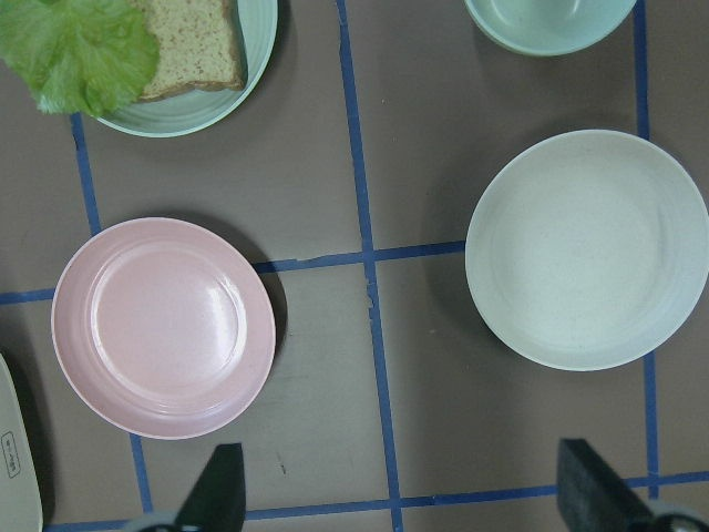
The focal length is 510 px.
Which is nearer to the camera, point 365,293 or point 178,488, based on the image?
point 365,293

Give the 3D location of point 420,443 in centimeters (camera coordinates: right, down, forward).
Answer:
(5.8, 17.0, 48.6)

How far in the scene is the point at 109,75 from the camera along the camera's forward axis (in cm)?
41.5

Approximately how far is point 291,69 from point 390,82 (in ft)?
0.281

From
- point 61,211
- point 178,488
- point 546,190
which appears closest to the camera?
point 546,190

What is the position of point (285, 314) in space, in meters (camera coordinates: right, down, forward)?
(-0.069, 0.046, 0.475)

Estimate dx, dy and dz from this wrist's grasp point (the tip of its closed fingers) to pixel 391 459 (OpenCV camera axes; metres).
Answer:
(0.019, 0.127, 0.329)

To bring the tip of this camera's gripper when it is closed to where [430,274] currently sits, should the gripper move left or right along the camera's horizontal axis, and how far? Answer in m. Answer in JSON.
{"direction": "right", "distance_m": 0.052}

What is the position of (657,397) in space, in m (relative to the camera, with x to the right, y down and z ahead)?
(0.273, 0.121, 0.469)

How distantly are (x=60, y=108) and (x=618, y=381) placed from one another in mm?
535

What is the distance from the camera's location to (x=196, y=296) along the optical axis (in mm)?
472

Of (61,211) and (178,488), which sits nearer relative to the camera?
(61,211)

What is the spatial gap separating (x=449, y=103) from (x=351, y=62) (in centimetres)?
9.0

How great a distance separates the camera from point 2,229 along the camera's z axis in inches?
18.69

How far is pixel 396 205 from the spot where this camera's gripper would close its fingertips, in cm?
31.5

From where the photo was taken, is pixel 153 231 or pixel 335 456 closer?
pixel 153 231

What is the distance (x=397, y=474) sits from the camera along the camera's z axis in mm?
492

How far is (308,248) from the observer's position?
18.27 inches

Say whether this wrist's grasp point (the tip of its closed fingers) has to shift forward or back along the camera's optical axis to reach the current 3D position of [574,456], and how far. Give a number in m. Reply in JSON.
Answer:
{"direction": "back", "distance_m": 0.024}

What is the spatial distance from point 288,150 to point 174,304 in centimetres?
17.7

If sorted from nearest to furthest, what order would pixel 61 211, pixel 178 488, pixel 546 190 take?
pixel 546 190
pixel 61 211
pixel 178 488

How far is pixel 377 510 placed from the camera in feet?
1.634

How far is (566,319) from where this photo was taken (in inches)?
17.91

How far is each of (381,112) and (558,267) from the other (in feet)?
0.674

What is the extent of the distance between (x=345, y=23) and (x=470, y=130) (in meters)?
0.139

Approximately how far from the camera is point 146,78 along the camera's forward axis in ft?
1.378

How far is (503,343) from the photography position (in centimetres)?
46.8
